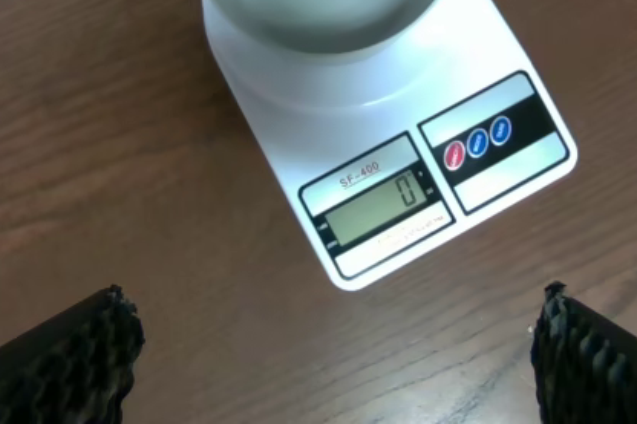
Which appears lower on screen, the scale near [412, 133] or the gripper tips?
The gripper tips are lower in the picture.
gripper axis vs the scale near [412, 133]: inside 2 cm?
No.
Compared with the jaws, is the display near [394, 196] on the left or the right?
Relative to the end effector, the display near [394, 196] falls on the right.
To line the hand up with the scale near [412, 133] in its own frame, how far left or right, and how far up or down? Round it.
The sideways and vertical offset from the gripper's axis to the scale near [412, 133] is 4 cm to the right and 4 cm down.
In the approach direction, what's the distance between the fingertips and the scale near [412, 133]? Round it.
For the fingertips to be even with the scale near [412, 133], the arm must advance 17 cm.
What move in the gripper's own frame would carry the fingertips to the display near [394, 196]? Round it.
In the end effector's own frame, reaching the display near [394, 196] takes a move of 3 cm to the right, 7 cm down and 15 cm forward.
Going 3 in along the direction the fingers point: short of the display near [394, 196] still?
Yes.
